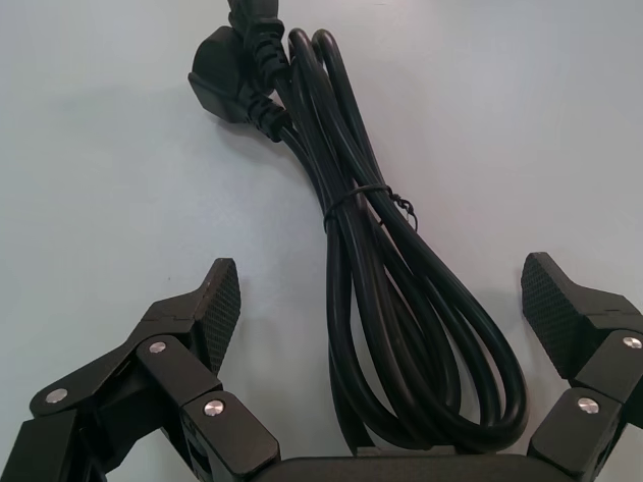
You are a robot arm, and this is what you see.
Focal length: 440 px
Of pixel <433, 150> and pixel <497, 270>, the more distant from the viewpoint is pixel <433, 150>.
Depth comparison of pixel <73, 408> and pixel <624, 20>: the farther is pixel <624, 20>.
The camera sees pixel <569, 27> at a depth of 20.8 centimeters.
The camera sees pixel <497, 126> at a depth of 18.7 centimeters.
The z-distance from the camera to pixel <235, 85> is 18.8 centimeters.
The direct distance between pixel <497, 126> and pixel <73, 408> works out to 17.9 centimeters.
